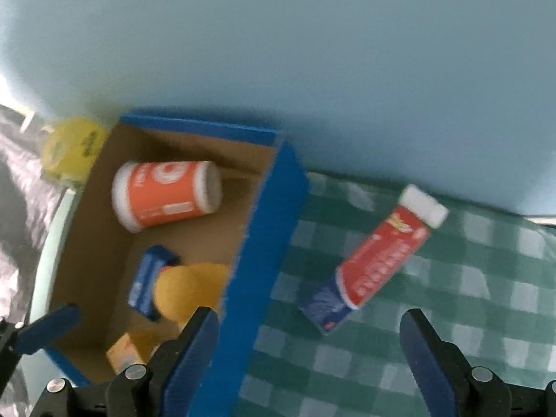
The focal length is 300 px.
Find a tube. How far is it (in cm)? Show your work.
Location: (379, 262)
Edges: (310, 320), (433, 198)
Span in the image = sqrt((433 - 310)^2 + (320 - 198)^2) = 173 px
Physical span ≈ 16.6 cm
Depth = focal length * physical span / span in the image = 300 * 16.6 / 173 = 28.8 cm
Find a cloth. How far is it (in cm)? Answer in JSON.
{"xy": [466, 320], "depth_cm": 26.0}
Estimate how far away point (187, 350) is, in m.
0.09
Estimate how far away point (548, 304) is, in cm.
24.0
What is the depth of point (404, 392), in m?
0.26
